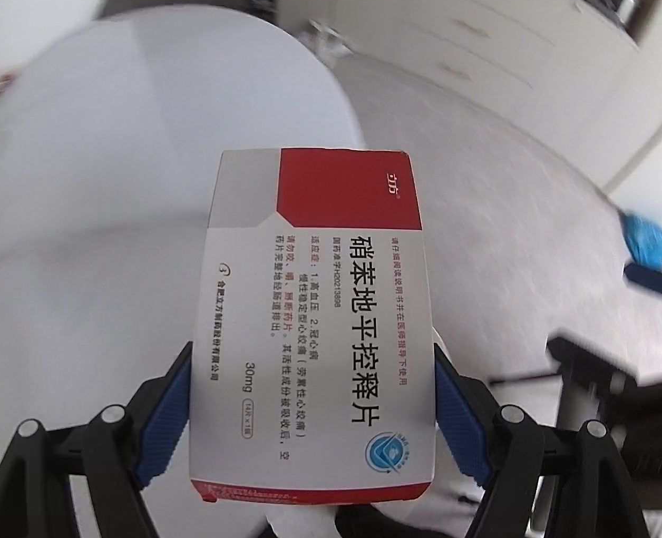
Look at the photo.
Depth estimate for pixel (293, 470), please. 0.092 meters
Checking: how far is pixel (185, 531) from my camera right now? 0.180 meters
hey which is further back, pixel (156, 143) or pixel (133, 54) pixel (133, 54)
Are the camera and pixel (312, 384) separated by more than 0.073 meters? Return a boolean. true
